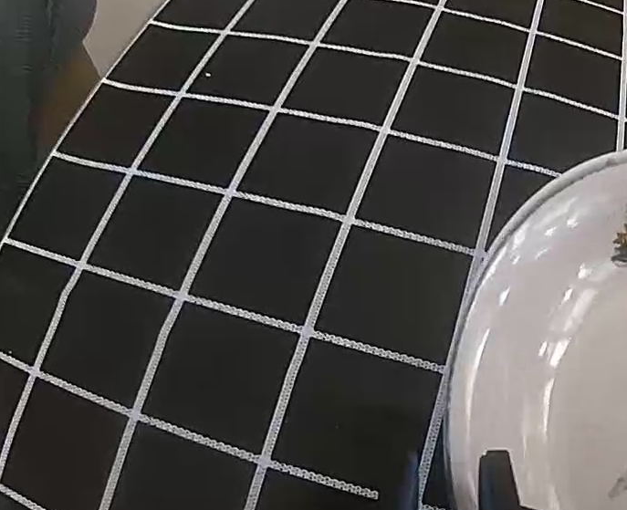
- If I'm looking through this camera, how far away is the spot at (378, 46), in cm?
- 26.1 centimeters.
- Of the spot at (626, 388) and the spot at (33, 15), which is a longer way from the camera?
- The spot at (33, 15).
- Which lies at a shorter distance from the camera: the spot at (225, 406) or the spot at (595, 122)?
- The spot at (225, 406).
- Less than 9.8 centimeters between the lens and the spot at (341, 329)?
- Nope.
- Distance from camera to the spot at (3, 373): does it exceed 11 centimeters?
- Yep.
